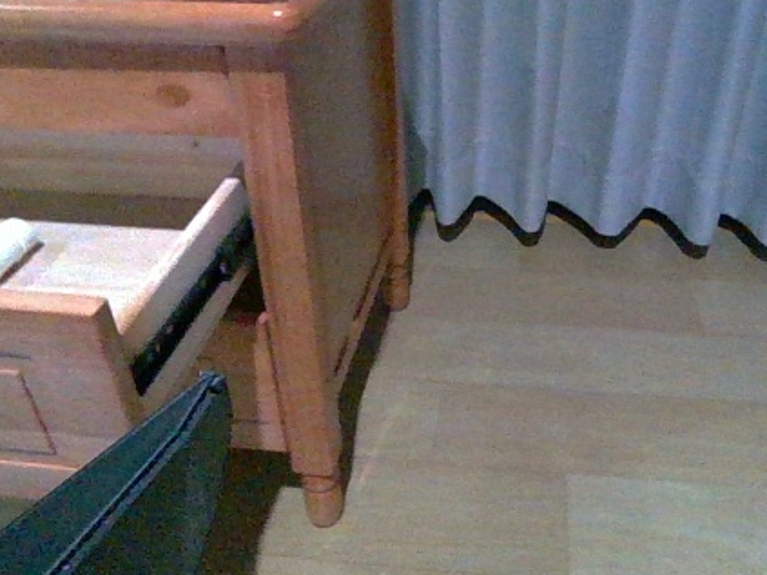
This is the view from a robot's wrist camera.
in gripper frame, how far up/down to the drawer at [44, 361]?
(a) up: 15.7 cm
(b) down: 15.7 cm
b
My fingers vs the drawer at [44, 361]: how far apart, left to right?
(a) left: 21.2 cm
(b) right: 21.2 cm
a
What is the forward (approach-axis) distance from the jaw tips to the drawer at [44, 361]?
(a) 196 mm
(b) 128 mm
a
